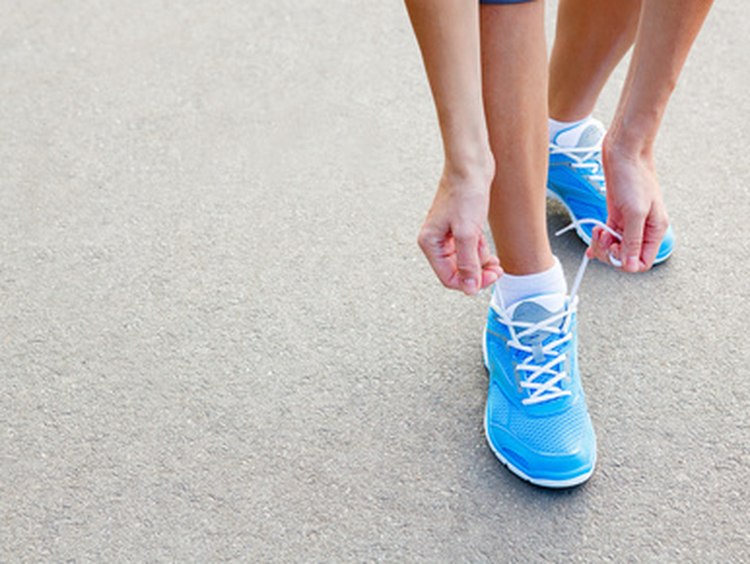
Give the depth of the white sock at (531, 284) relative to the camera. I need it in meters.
about 1.24 m
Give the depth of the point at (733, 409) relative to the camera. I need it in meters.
about 1.28 m
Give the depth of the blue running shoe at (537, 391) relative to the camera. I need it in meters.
about 1.25 m
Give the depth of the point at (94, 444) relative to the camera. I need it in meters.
about 1.27 m
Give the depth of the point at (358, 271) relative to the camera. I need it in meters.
about 1.44 m
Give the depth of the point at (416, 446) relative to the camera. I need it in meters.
about 1.26 m
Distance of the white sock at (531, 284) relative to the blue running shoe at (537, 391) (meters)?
about 0.10 m
